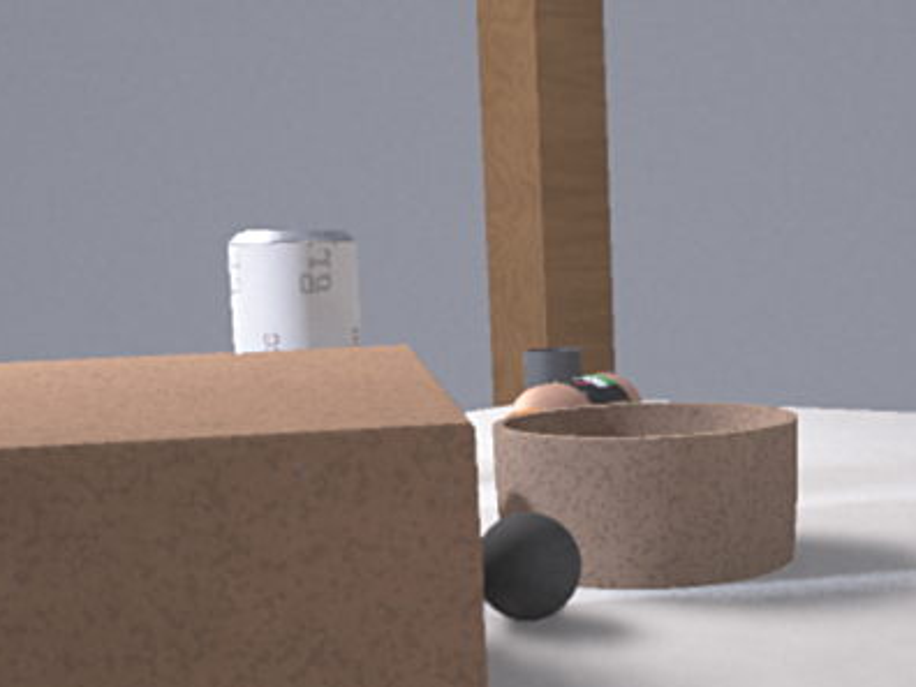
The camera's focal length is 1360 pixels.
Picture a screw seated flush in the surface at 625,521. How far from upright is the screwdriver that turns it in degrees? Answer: approximately 87°
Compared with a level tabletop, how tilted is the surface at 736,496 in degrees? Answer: approximately 88°
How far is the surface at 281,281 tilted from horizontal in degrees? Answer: approximately 90°
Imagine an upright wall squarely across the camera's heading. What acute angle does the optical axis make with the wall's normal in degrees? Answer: approximately 3°
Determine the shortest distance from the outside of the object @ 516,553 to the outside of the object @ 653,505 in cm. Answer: approximately 2.5 cm
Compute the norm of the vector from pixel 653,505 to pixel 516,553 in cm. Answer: approximately 6.7 cm
